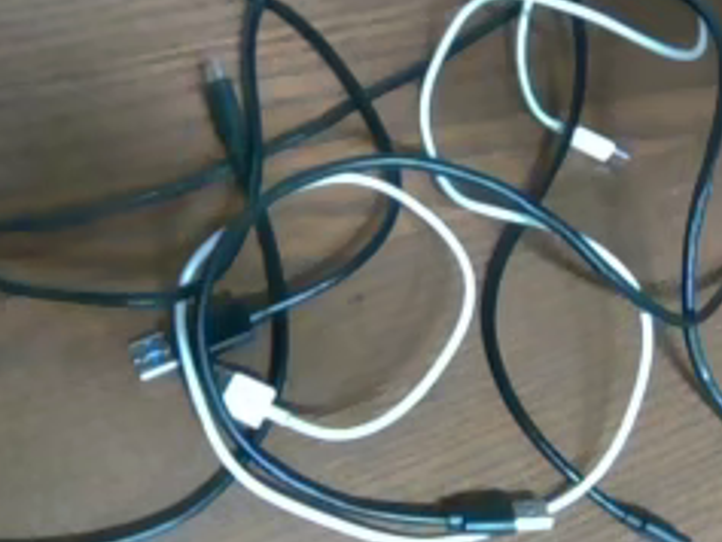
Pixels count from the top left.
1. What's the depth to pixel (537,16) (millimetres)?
I'd estimate 405 millimetres.
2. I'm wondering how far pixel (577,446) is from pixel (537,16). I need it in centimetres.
It comes to 18 centimetres.
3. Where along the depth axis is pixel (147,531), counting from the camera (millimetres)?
I'd say 304 millimetres.
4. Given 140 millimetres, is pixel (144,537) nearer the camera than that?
no
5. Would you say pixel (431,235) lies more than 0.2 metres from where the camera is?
yes
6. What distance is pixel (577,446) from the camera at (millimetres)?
Around 345 millimetres.
